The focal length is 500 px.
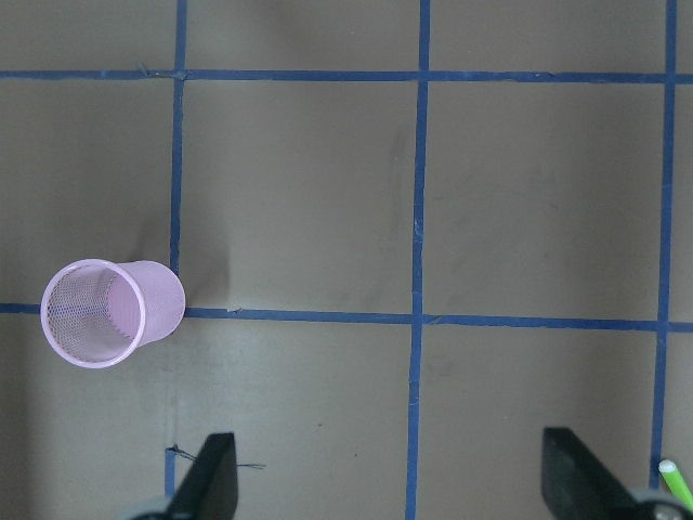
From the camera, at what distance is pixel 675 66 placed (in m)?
0.481

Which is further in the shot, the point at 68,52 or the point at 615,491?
the point at 68,52

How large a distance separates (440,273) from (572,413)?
0.621 ft

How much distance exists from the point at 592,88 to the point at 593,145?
0.055 m

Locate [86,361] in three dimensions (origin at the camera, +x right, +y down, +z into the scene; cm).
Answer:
(-21.8, 8.4, 41.7)

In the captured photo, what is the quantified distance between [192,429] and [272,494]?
0.105 m

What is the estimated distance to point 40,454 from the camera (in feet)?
1.712

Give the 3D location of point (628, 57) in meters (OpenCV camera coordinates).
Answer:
(0.269, -0.195, 0.483)

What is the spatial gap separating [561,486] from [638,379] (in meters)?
0.430

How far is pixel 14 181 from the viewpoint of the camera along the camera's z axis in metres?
0.514

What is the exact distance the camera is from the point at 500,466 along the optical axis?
50.0 cm

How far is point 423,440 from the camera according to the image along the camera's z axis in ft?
1.650

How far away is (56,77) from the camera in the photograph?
50.9cm

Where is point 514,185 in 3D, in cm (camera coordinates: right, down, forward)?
(16.2, -7.2, 49.2)

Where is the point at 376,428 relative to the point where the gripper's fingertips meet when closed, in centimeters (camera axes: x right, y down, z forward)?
(1.6, 11.1, 34.5)

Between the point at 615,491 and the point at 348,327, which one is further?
the point at 348,327

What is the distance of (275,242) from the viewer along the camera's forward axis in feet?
1.654

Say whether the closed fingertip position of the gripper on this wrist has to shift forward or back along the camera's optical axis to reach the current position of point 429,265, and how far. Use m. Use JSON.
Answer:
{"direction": "forward", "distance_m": 0.338}

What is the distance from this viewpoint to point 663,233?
1.597ft

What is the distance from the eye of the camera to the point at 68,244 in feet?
1.685

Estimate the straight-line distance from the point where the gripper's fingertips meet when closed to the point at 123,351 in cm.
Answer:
32.4

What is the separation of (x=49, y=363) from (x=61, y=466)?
0.108 m

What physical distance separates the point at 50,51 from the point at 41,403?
36.1 cm

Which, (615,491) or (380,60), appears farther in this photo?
(380,60)

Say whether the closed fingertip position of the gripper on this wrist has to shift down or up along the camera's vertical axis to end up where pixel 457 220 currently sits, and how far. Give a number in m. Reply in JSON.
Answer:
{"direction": "up", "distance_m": 0.097}
